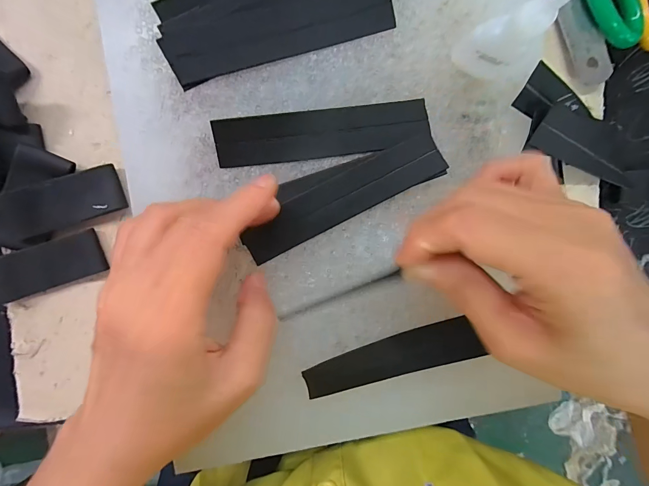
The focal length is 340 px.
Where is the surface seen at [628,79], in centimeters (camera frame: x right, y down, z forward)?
(23.8, -12.8, 26.4)

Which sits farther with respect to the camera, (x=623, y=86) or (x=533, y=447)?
(x=533, y=447)

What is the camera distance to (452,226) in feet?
0.405

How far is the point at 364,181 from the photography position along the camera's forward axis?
0.200 m

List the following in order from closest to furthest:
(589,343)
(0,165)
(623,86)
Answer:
1. (589,343)
2. (0,165)
3. (623,86)

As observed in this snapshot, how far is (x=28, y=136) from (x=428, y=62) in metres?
0.235

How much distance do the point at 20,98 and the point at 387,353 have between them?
26.2 cm

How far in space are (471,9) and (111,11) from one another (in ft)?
0.665

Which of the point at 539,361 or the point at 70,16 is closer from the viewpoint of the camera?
the point at 539,361

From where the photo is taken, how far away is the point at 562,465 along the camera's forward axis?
1142mm

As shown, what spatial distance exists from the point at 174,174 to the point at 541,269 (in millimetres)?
181

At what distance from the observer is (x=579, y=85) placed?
0.750 feet

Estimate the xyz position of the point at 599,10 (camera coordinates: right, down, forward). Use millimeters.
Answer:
(184, -156, 227)

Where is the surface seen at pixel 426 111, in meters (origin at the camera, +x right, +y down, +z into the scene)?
(0.062, -0.079, 0.203)

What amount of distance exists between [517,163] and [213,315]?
0.582 ft

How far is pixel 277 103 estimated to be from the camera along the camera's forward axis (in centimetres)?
19.3

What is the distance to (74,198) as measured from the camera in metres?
0.192

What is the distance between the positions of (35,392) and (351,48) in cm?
28.6

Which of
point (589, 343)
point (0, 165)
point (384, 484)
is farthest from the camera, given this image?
point (384, 484)

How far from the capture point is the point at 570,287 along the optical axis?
0.363 feet

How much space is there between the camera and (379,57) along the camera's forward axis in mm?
198

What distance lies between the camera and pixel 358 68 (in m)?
0.197

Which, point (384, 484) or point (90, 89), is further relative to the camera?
point (384, 484)
